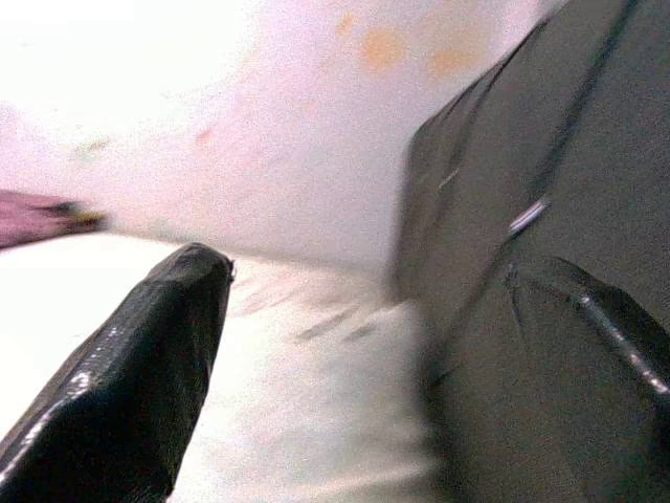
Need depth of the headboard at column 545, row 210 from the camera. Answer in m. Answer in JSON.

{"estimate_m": 0.256}

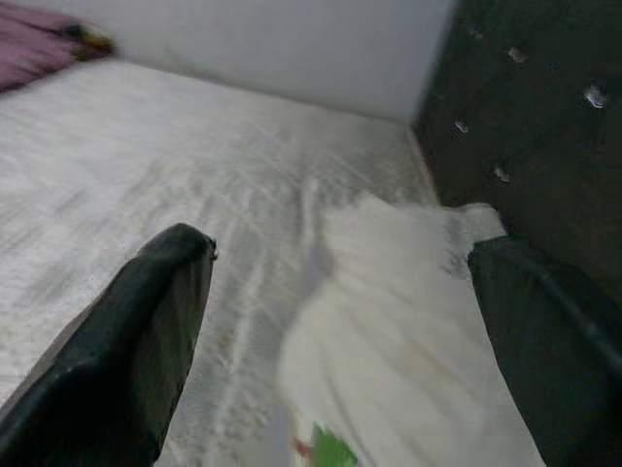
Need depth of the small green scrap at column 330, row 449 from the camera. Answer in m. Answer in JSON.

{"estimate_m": 0.315}

